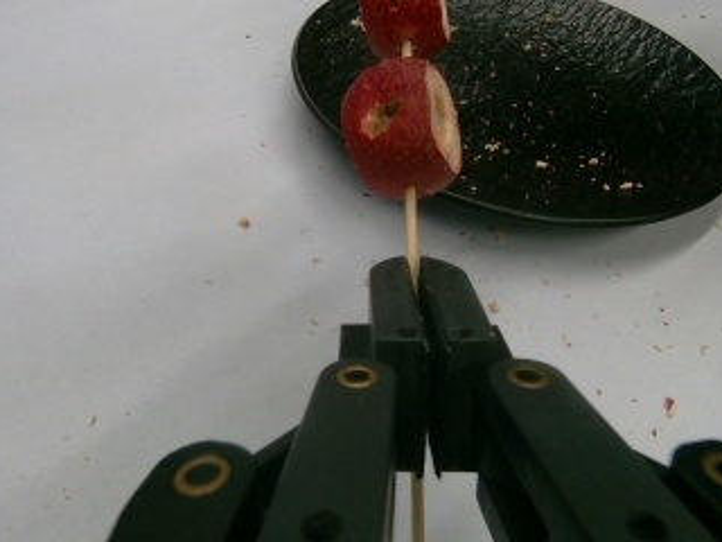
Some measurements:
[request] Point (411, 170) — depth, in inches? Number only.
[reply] 3.6
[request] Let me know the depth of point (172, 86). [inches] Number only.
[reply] 9.4
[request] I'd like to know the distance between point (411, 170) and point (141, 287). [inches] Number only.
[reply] 4.5
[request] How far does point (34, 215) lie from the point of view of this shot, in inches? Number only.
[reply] 7.1
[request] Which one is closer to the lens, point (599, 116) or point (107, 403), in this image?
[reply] point (107, 403)
